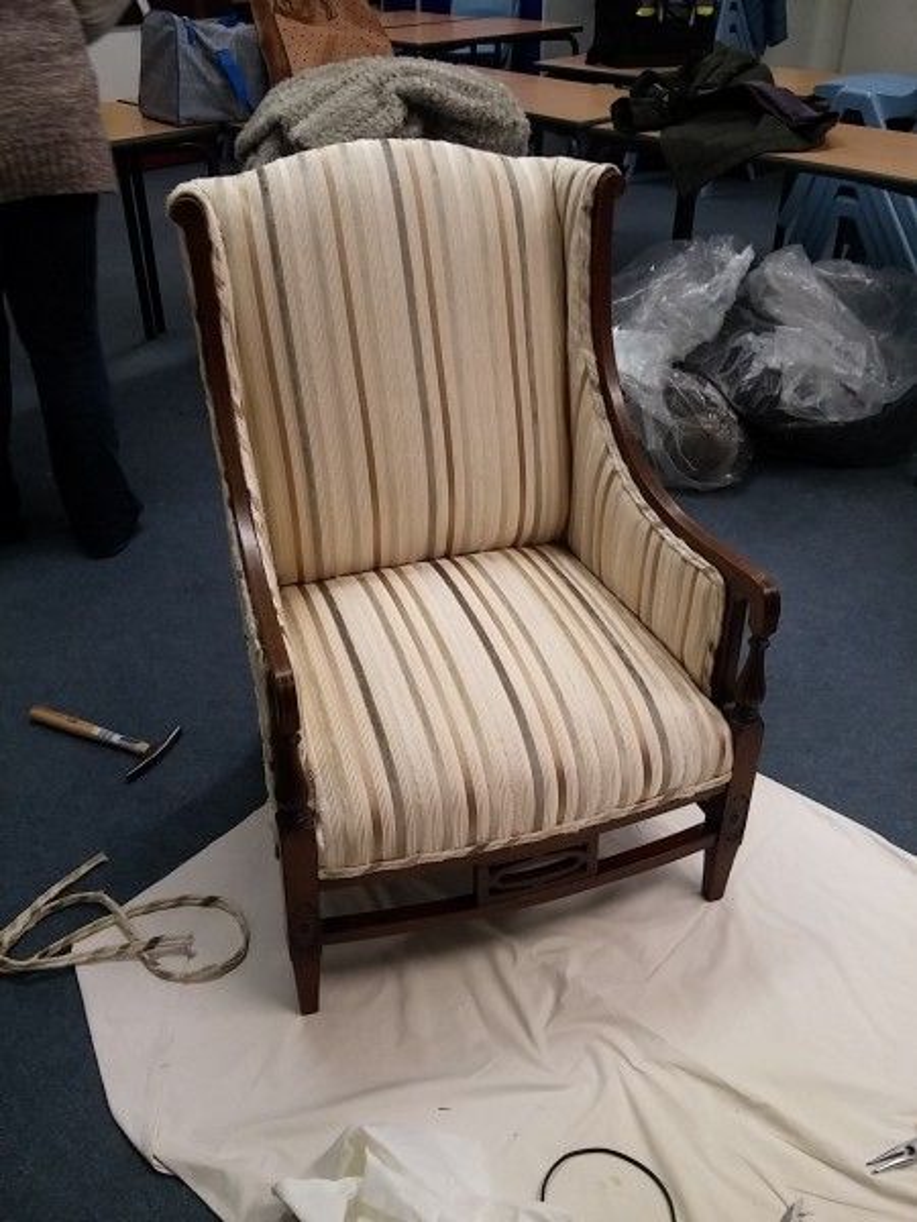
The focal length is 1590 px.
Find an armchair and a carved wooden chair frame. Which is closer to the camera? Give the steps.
Armchair: at (459, 538), depth ≈ 212.2 cm
Carved wooden chair frame: at (559, 850), depth ≈ 189.8 cm
Compare the depths: 189.8 < 212.2
Answer: carved wooden chair frame
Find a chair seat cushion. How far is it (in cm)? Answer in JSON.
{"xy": [486, 709], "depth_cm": 185.5}
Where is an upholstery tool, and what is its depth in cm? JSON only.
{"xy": [106, 738], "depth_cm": 235.0}
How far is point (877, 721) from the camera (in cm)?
240.6
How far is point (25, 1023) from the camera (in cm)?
196.8
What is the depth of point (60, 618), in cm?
265.3
